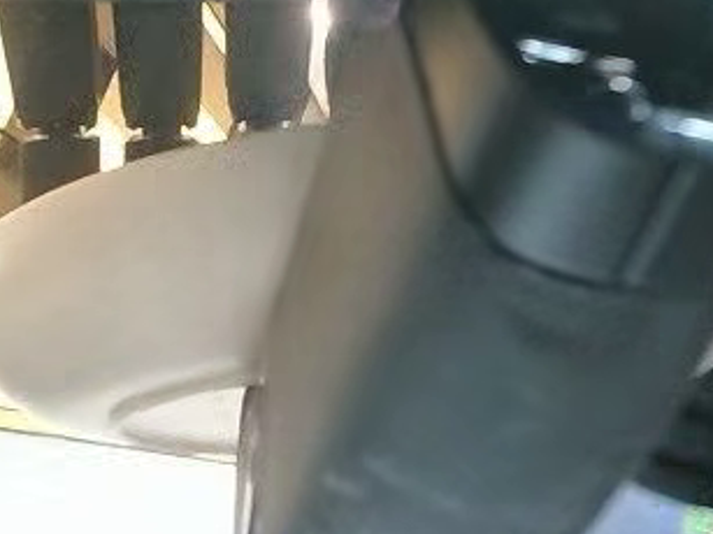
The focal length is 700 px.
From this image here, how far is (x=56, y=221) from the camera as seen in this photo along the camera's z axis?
3.77 inches

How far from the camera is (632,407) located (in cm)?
6.8

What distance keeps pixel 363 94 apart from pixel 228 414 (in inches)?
2.31

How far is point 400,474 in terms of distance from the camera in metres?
0.075

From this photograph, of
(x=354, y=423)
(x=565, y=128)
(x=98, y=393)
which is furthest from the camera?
(x=98, y=393)

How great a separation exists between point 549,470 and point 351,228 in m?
0.029

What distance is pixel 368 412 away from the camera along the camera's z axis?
0.071 metres

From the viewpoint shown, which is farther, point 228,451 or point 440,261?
point 228,451

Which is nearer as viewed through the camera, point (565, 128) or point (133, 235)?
point (565, 128)

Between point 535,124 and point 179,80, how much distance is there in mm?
86

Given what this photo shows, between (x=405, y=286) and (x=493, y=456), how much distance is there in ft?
0.065

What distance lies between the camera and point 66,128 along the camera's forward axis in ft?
0.405

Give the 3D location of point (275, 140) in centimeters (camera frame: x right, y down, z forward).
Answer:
(-1.0, -1.6, 8.6)

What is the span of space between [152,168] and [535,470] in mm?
57

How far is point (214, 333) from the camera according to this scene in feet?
0.300

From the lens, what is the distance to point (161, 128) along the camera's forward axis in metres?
0.124

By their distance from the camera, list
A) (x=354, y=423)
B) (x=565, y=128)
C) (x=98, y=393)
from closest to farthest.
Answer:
(x=565, y=128) < (x=354, y=423) < (x=98, y=393)

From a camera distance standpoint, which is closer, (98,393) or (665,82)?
(665,82)

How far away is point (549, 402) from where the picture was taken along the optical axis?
0.219 ft

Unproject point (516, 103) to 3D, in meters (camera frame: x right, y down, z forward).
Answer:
(0.011, -0.012, 0.053)

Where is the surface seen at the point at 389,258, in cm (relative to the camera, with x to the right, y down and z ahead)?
(0.3, -0.1, 6.4)

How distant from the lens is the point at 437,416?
69 mm

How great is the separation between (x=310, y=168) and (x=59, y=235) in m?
0.039
